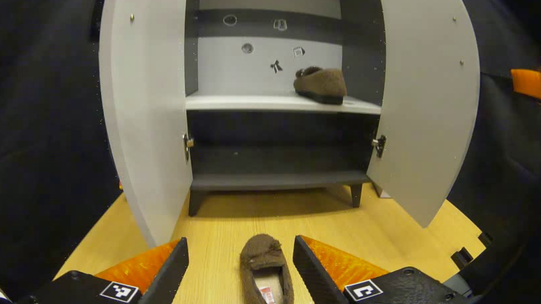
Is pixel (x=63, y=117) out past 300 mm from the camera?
Yes.
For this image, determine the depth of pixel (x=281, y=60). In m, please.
0.641
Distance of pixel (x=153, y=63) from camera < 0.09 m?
No.
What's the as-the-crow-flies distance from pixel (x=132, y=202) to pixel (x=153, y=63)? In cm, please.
19.0
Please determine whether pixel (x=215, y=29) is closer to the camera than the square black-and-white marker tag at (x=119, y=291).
No.
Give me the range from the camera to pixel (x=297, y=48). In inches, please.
24.9
